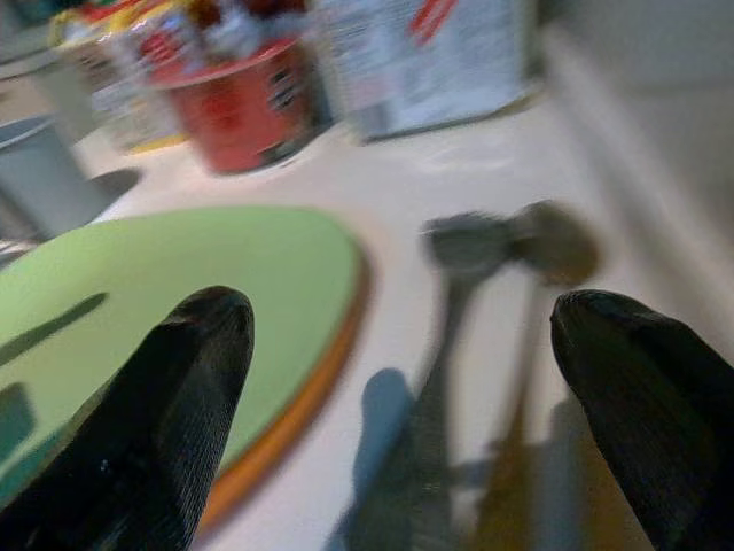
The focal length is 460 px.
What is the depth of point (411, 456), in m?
0.157
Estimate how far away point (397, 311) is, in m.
0.208
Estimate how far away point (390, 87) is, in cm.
34.4
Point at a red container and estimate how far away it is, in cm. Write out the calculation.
Position in the image: (243, 109)
Opposite edges: (184, 125), (305, 94)
Size in the image = √((305 - 184)² + (125 - 94)²) = 125 px
Actual size ≈ 10.1 cm
Depth = focal length × actual size / size in the image = 460 × 10.1 / 125 = 37.2 cm
